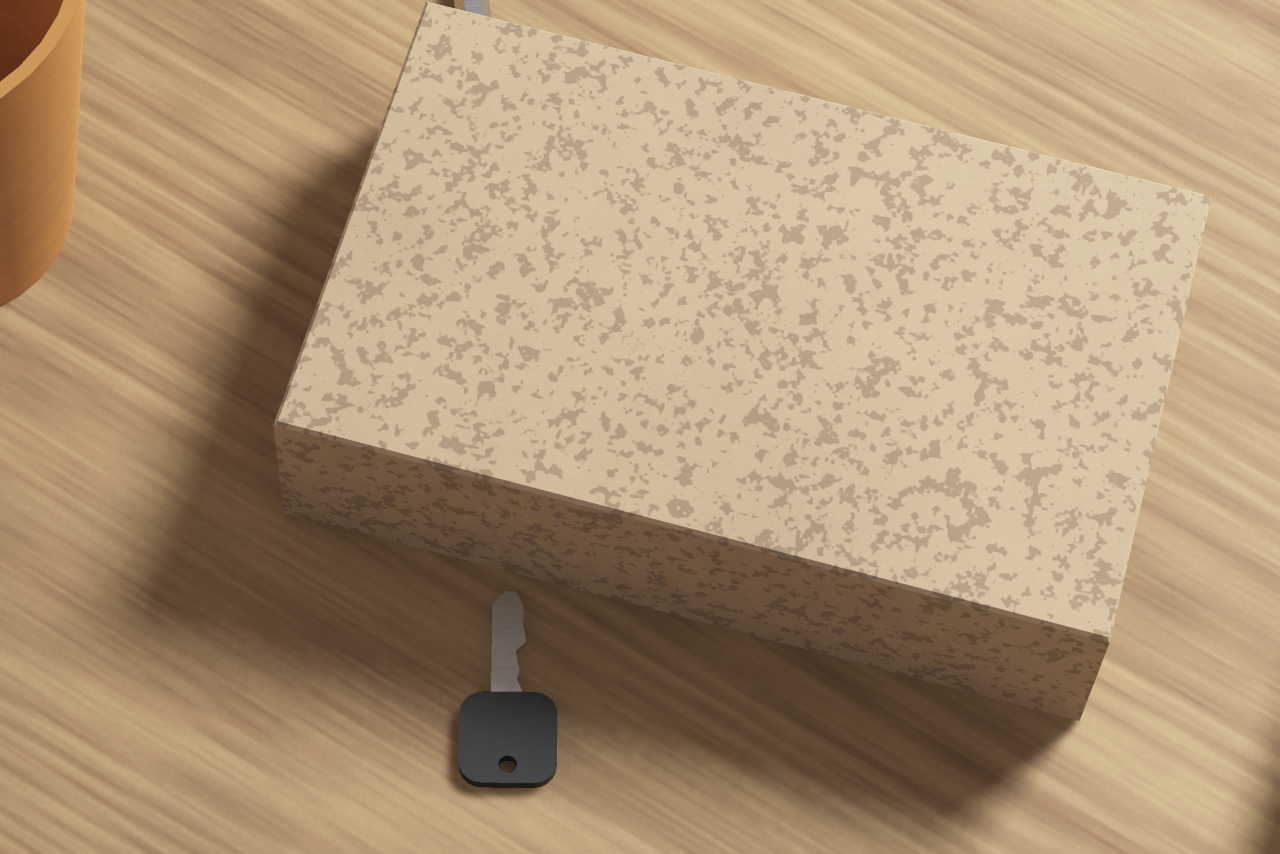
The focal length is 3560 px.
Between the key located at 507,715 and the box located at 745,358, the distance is nine centimetres.
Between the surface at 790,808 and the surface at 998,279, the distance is twelve centimetres.
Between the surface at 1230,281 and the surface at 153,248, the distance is twenty-five centimetres.
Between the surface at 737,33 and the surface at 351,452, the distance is sixteen centimetres.
